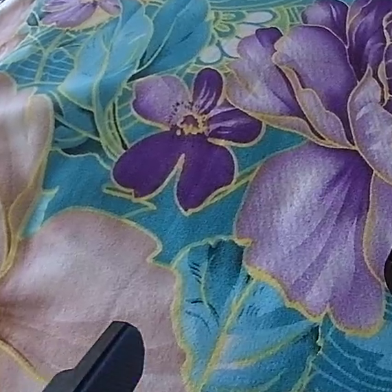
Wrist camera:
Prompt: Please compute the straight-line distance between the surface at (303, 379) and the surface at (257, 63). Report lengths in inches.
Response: 6.0 inches

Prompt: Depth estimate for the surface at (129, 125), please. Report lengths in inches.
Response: 7.7 inches

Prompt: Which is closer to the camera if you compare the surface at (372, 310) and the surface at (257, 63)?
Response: the surface at (372, 310)

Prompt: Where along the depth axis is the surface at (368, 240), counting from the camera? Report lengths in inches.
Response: 6.0 inches

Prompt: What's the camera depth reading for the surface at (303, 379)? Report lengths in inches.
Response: 5.1 inches

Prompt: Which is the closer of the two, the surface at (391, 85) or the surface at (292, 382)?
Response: the surface at (292, 382)

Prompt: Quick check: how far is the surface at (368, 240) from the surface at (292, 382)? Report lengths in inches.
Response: 2.5 inches

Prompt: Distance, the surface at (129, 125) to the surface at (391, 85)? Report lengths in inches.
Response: 5.1 inches

